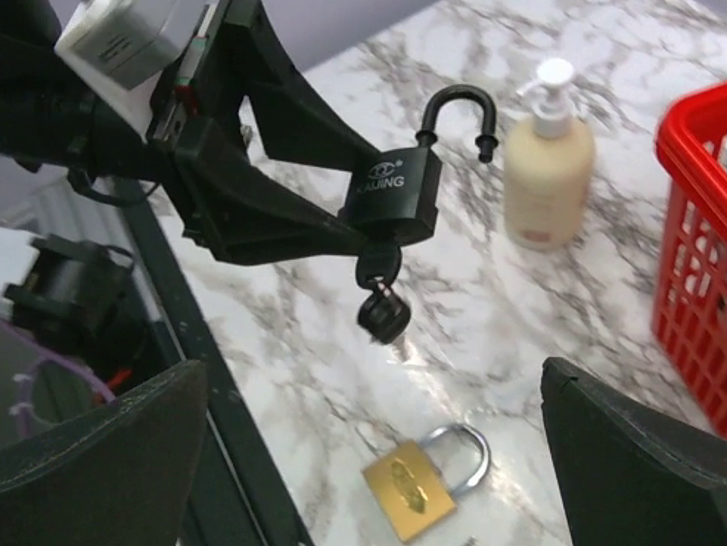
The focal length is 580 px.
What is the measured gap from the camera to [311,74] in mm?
777

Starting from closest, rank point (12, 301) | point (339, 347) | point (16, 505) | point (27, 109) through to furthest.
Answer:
point (16, 505), point (27, 109), point (12, 301), point (339, 347)

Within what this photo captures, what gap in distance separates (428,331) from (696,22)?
0.520m

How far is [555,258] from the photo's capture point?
555mm

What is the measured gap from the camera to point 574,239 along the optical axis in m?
0.561

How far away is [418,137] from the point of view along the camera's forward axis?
0.326m

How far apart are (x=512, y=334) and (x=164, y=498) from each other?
17.36 inches

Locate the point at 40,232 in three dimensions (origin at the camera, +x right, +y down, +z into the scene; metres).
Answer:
(-0.391, -0.049, 0.721)

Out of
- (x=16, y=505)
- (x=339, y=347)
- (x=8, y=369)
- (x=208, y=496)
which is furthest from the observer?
(x=8, y=369)

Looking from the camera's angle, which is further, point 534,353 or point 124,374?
point 124,374

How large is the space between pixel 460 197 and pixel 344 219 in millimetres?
326

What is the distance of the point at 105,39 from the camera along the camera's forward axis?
7.89 inches

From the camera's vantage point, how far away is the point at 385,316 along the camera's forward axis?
30.5cm

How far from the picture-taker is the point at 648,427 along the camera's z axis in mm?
91

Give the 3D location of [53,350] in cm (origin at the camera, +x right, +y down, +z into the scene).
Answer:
(-26.3, 6.6, 50.3)

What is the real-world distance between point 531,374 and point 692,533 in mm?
446

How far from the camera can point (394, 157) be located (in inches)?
12.49

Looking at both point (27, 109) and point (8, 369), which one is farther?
point (8, 369)

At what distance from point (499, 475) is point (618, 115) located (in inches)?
16.55

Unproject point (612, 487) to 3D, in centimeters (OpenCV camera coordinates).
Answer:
(4.3, 3.7, 9.6)

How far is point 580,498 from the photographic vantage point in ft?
0.370

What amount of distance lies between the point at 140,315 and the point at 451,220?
33.8cm

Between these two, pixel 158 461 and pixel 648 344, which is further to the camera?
pixel 648 344
